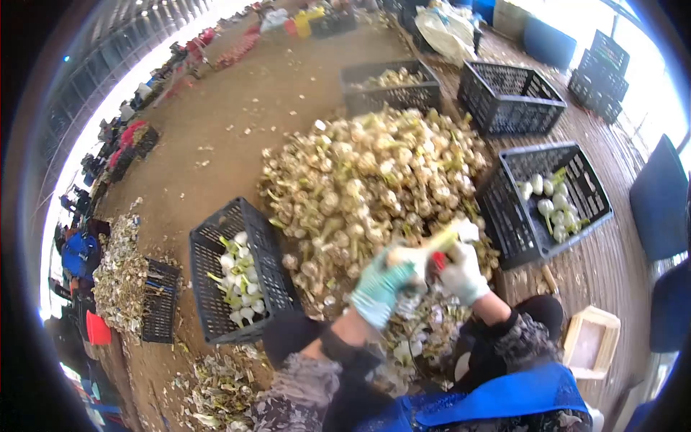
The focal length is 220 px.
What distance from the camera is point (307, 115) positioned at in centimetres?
113.7

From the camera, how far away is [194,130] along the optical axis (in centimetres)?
130.2

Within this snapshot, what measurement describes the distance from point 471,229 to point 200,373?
1.122 metres

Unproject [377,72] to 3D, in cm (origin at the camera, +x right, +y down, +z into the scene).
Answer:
(7.0, -83.1, 104.0)

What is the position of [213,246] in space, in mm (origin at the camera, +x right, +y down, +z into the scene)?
(-601, 100, 725)

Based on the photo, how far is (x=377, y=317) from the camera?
0.292 meters

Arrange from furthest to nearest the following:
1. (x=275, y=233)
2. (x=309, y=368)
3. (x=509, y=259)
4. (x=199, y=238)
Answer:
(x=275, y=233), (x=199, y=238), (x=509, y=259), (x=309, y=368)

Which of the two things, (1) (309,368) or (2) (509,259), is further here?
(2) (509,259)

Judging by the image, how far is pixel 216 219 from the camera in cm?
67.2

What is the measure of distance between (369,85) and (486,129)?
567 mm

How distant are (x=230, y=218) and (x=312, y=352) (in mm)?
640

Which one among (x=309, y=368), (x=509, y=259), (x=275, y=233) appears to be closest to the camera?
(x=309, y=368)

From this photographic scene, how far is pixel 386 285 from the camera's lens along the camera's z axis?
280 mm

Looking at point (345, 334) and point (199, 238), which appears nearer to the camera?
point (345, 334)

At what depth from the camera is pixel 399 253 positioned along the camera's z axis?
32.5 cm

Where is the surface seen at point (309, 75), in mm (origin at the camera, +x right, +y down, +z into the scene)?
(-391, -1023, 1284)

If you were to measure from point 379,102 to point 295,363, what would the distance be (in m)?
0.972

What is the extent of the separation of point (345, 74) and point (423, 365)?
1.362m

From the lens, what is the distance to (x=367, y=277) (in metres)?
0.320

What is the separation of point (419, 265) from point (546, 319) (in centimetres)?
28.7

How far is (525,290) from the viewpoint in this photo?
1.821 ft

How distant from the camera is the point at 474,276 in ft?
0.992

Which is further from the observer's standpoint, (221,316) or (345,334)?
(221,316)
